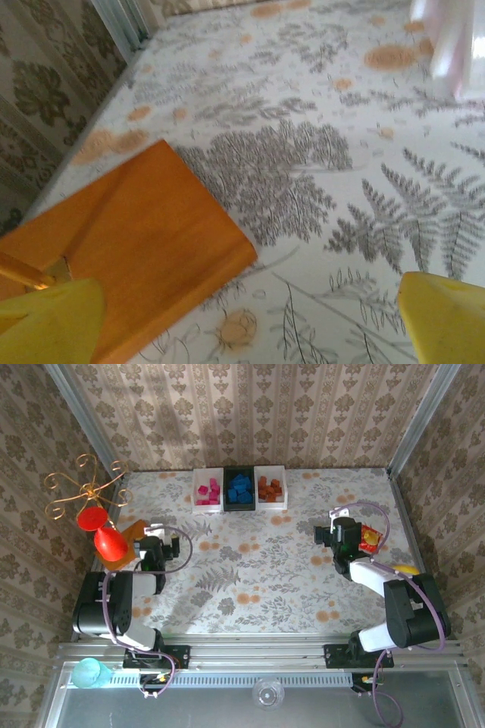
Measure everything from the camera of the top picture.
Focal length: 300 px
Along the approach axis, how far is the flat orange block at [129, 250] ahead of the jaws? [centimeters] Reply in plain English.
Roughly 6.7cm ahead of the tips.
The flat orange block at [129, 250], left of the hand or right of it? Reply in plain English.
The answer is left.
